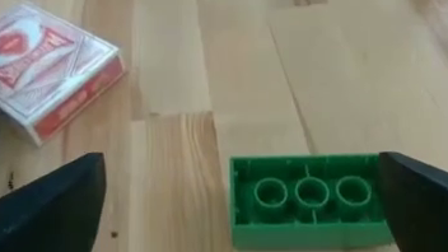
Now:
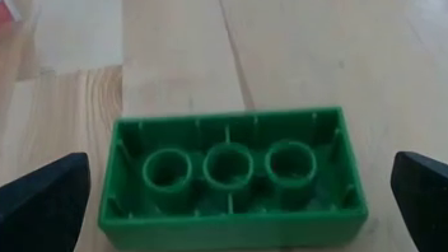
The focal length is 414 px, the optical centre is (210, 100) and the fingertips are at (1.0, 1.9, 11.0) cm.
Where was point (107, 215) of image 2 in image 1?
[235, 222]
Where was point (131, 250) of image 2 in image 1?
[244, 247]
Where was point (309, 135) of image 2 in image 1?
[364, 172]
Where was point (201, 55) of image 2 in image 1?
[271, 105]
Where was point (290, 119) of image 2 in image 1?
[351, 160]
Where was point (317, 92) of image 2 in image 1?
[360, 138]
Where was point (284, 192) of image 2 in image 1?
[350, 210]
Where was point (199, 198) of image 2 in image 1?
[290, 212]
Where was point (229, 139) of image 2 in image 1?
[308, 173]
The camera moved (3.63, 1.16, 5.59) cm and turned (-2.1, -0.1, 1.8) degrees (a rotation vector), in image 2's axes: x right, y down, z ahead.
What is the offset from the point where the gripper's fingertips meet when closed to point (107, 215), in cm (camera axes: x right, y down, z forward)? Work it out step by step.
In image 1: (235, 222)
Lens distortion: small
Without the rotation = (235, 222) rotated by (2.1, 0.1, -1.8) degrees = (239, 205)
Shift in x = 239 − 107 = 132 px
Pixels from centre = 239 − 210 = 29 px
Depth = (focal length × move right − pixels from centre × move ahead) ÷ shift = (414 × 3.63 − 29 × 5.59) ÷ 132 = (1502.82 − 162.11) ÷ 132 = 1340.71 ÷ 132 = 10.2 cm
Right of the camera = (x − centre x) × depth ÷ focal length = (107 − 210) × 10.2 ÷ 414 = -2.5 cm
Down from the camera = (y − centre y) × depth ÷ focal length = (215 − 100) × 10.2 ÷ 414 = 2.8 cm
Offset = (right, down, depth) − fingertips = (-2.5, 2.8, 10.2) − (1.0, 1.9, 11.0) = (-3.5, 0.9, -0.8) cm
Would the fingertips close on that exact spot? maybe
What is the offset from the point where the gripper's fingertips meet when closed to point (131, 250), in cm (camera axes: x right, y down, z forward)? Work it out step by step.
In image 1: (244, 247)
Lens distortion: small
Without the rotation = (244, 247) rotated by (2.1, 0.1, -1.8) degrees = (249, 229)
Shift in x = 249 − 131 = 118 px
Pixels from centre = 249 − 210 = 39 px
Depth = (focal length × move right − pixels from centre × move ahead) ÷ shift = (414 × 3.63 − 39 × 5.59) ÷ 118 = (1502.82 − 218.01) ÷ 118 = 1284.81 ÷ 118 = 10.9 cm
Right of the camera = (x − centre x) × depth ÷ focal length = (131 − 210) × 10.9 ÷ 414 = -2.1 cm
Down from the camera = (y − centre y) × depth ÷ focal length = (250 − 100) × 10.9 ÷ 414 = 3.9 cm
Offset = (right, down, depth) − fingertips = (-2.1, 3.9, 10.9) − (1.0, 1.9, 11.0) = (-3.1, 2.0, -0.1) cm
Would the fingertips close on that exact spot? no
